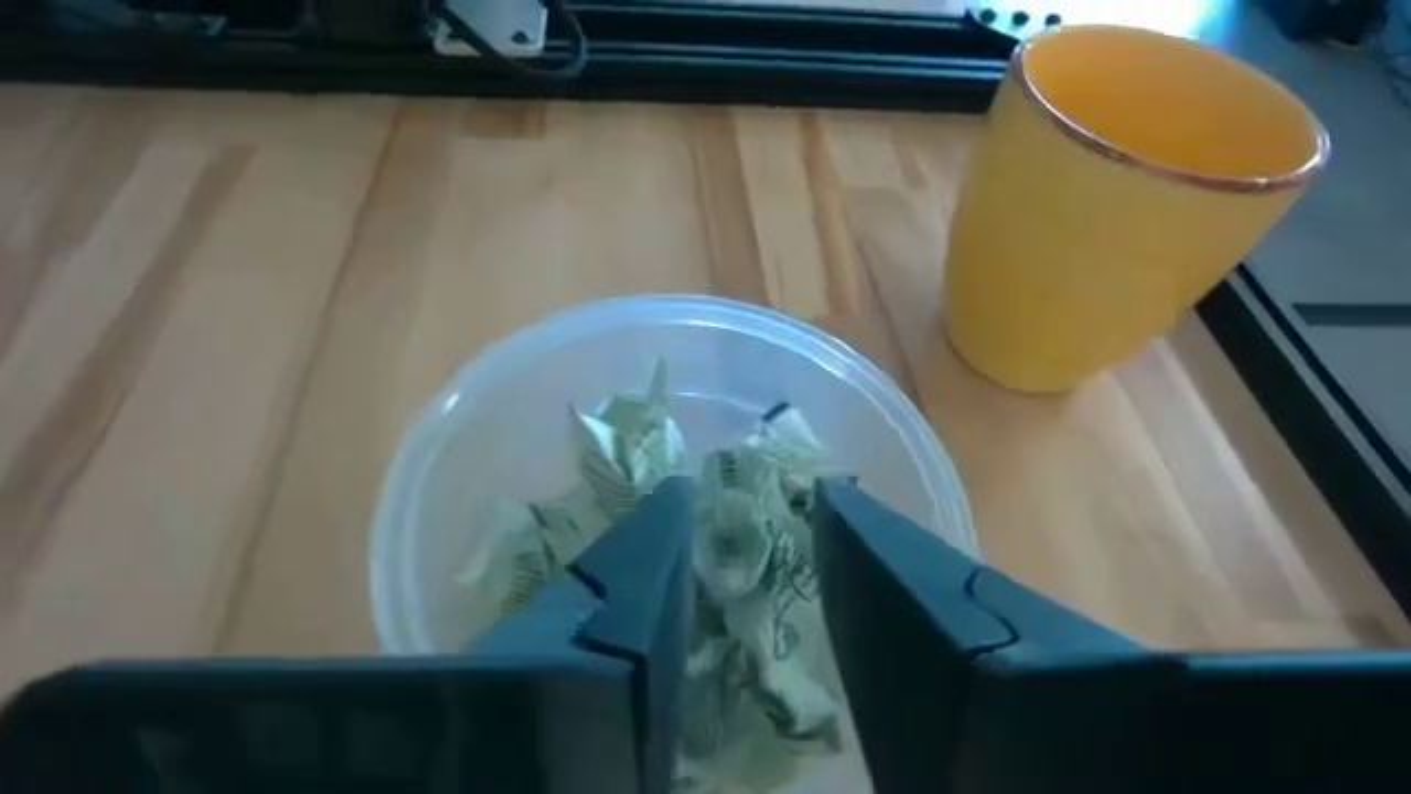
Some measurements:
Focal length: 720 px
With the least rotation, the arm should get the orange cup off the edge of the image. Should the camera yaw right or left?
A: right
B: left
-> B
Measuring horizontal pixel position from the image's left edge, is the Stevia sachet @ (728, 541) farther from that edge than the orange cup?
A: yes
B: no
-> B
